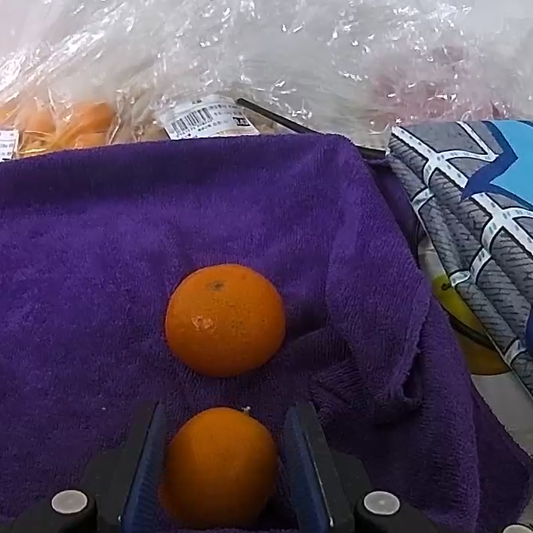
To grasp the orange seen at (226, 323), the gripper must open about 0.041 metres.
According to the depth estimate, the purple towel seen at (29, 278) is 0.218 metres from the camera.
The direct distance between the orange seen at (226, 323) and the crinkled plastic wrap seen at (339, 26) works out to 0.262 metres.
